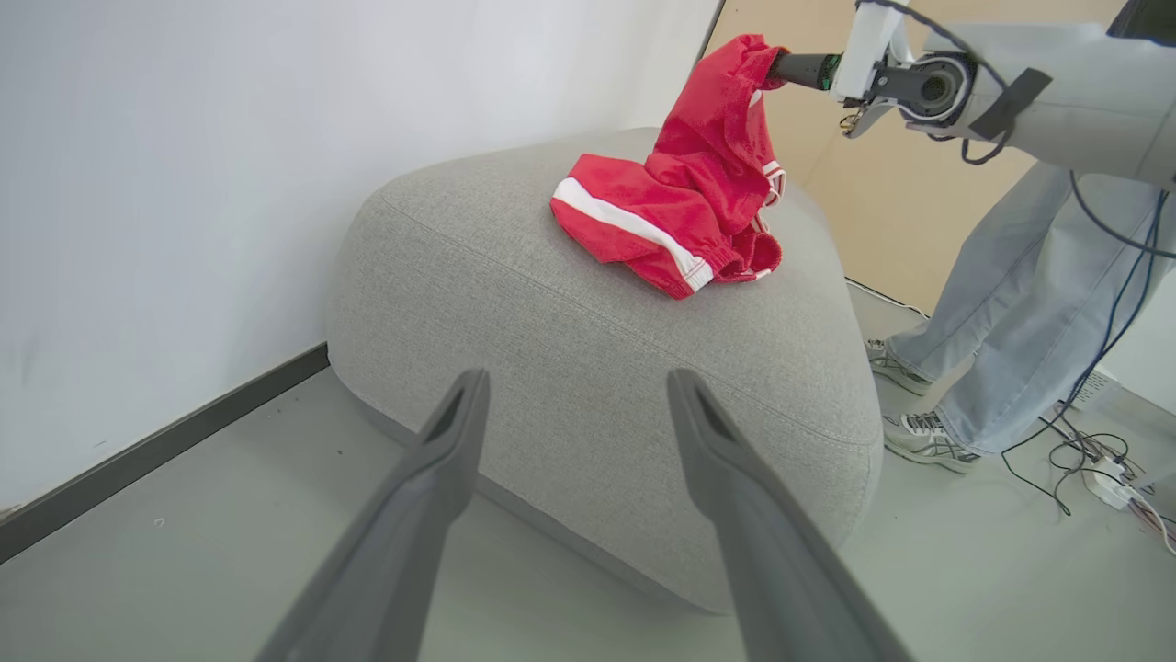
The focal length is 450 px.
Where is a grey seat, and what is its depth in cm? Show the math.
Pixel: (467, 288)
Edge pixels: (385, 186), (875, 484)
Apparent span = sqrt((875 - 385)^2 + (484 - 186)^2) = 574 px
Physical span: about 49.2 cm
Depth = focal length * physical span / apparent span = 450 * 49.2 / 574 = 38.6 cm
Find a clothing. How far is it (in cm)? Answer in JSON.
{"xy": [663, 214], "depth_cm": 36.9}
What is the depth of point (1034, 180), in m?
0.87
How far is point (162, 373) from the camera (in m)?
0.41
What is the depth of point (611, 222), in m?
0.37
